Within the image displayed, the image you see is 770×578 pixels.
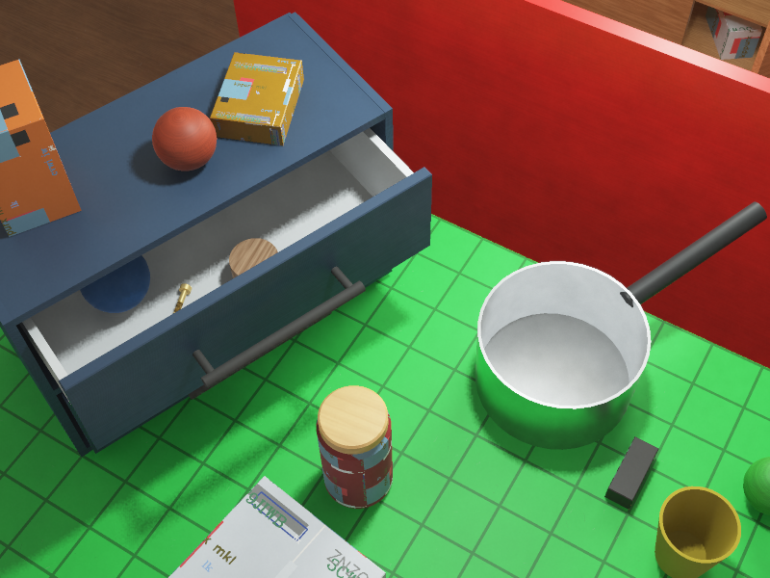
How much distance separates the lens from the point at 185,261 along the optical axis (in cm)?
106.9

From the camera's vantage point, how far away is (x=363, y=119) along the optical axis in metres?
1.008

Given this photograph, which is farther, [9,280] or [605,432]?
[605,432]

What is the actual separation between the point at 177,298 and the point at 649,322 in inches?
20.04

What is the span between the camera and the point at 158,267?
41.96 inches

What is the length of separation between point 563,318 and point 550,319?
0.049 feet

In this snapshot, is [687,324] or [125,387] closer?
[125,387]

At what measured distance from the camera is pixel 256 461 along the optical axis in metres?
1.095

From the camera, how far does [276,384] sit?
114.4cm

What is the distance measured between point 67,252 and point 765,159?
75.9 centimetres

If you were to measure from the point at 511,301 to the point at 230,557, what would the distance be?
39.4cm

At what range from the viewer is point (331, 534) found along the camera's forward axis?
3.242 feet

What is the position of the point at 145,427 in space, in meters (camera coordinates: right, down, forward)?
(-0.249, 0.144, 1.119)

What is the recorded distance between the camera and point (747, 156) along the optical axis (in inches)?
47.78

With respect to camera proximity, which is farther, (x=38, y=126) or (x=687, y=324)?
(x=687, y=324)

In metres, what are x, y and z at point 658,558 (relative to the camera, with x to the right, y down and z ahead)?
(0.258, 0.254, 1.015)

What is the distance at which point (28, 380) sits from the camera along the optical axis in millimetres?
1153
